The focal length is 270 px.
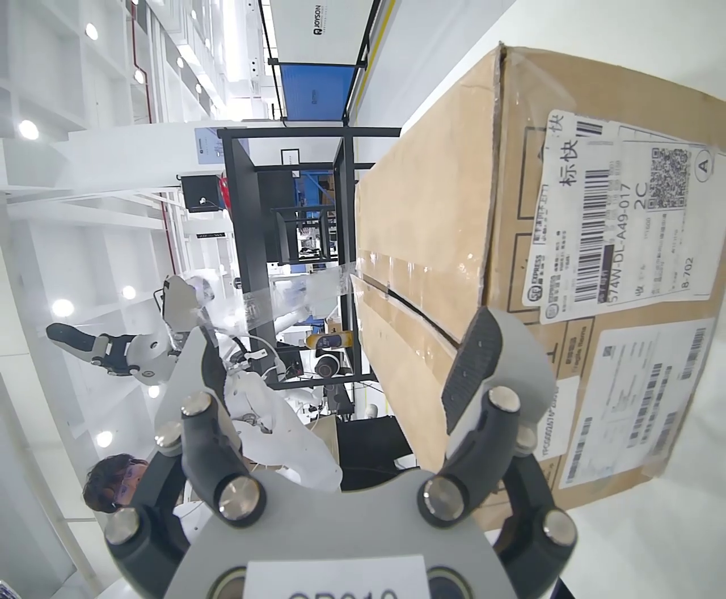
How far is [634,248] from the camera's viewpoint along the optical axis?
11.7 centimetres

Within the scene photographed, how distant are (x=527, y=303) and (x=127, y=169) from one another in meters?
4.340

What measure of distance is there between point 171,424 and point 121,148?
4.341m

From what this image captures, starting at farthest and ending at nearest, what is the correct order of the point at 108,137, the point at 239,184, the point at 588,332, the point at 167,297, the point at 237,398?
the point at 108,137
the point at 239,184
the point at 237,398
the point at 167,297
the point at 588,332

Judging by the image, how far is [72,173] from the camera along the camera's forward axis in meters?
3.012

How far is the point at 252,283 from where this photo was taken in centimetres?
81.5

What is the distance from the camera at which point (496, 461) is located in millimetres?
64

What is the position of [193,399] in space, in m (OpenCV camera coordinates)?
(-0.046, 0.028, 0.078)

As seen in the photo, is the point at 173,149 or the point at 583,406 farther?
the point at 173,149

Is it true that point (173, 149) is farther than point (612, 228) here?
Yes

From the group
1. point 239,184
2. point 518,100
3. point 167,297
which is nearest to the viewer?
point 518,100

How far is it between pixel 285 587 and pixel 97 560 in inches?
192.07

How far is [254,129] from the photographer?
0.712 m

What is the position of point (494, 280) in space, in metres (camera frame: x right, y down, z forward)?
(0.058, -0.008, 0.113)

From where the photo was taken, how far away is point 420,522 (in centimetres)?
5.5

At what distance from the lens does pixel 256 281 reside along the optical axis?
2.803 ft

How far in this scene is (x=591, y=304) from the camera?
122 millimetres

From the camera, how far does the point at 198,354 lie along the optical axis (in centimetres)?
9.6

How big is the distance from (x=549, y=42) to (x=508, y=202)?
0.852ft

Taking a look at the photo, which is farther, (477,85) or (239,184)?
(239,184)

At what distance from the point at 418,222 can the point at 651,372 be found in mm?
157

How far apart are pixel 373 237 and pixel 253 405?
0.310 meters

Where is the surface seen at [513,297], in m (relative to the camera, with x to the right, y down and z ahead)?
(0.068, -0.001, 0.115)
